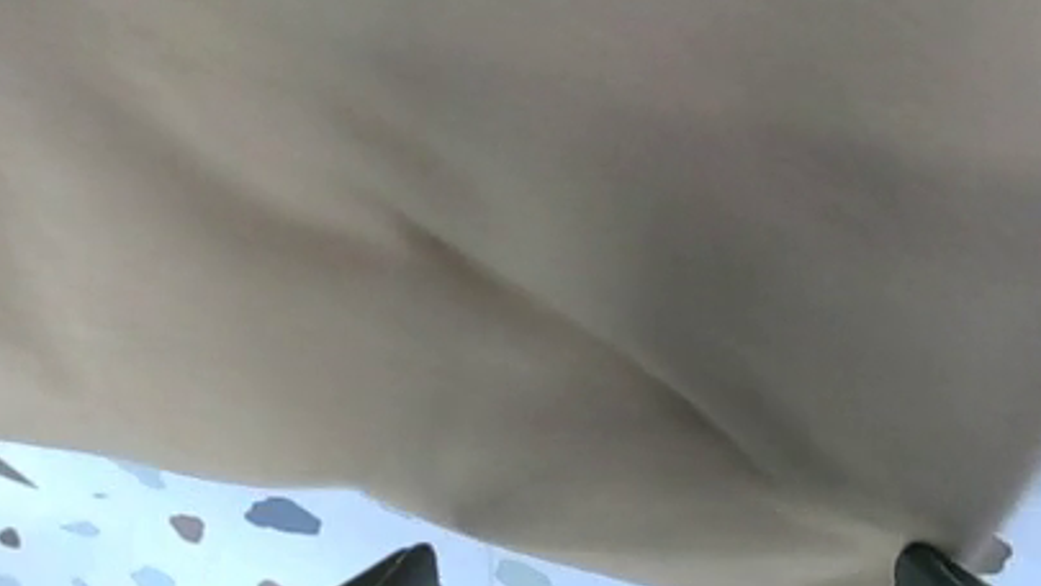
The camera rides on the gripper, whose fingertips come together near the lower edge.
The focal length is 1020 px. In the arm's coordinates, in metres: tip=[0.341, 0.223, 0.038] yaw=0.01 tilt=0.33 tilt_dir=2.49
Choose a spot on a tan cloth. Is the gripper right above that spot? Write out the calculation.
Tan cloth: at (643, 196)
Going straight down, the gripper lands at: (671, 546)
Gap right in the image ~ -0.004 m
Gap up in the image ~ 0.054 m
Image right, in the arm's axes = (cos(yaw), sin(yaw)) = (cos(0.01), sin(0.01)) = (1.000, 0.010)
Image up, in the arm's axes = (-sin(yaw), cos(yaw)) = (-0.010, 1.000)
Move = gap right * image right + gap up * image up = -0.004 * (1.000, 0.010) + 0.054 * (-0.010, 1.000) = (-0.005, 0.054) m
Target = tip + move = (0.341, 0.223) + (-0.005, 0.054) = (0.336, 0.277) m
Distance to move = sqrt((-0.005)**2 + 0.054**2) = 0.054 m
Lined up (within 0.02 m)? 0.054 >= 0.02, so no
